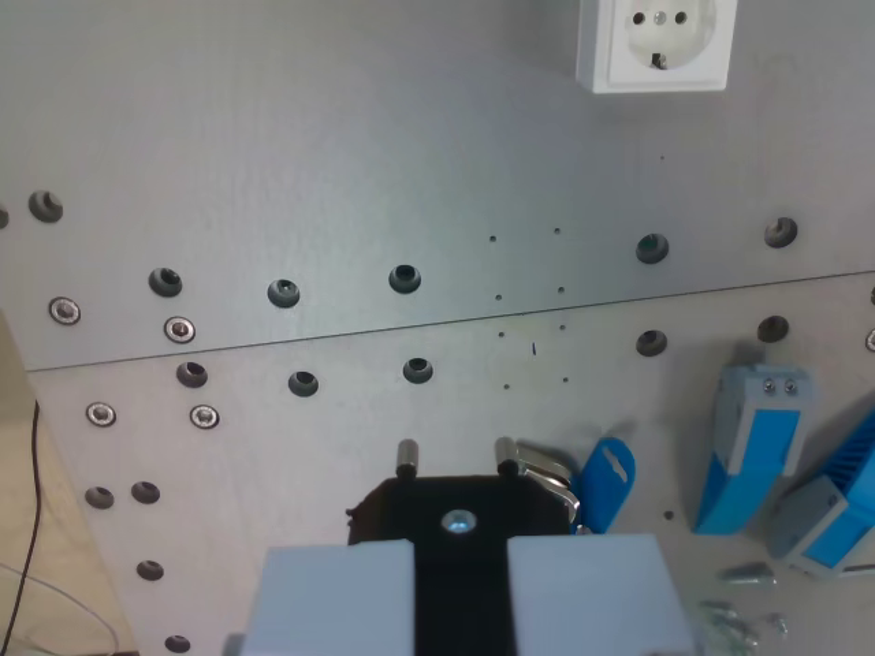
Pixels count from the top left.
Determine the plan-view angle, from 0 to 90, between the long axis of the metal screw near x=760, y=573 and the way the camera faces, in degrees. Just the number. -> 89
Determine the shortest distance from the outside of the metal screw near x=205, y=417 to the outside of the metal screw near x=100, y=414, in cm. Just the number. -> 4.4
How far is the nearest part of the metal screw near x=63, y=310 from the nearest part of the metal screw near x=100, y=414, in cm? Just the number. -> 5.5
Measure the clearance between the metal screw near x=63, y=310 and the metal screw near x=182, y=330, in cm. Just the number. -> 4.8
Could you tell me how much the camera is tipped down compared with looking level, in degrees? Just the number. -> 63
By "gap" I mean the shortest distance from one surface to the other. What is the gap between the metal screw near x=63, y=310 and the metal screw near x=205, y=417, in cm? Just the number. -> 8.3
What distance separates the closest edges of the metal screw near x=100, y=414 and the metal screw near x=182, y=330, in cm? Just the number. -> 6.4
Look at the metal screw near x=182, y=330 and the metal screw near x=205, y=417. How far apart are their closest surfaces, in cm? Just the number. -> 4.5
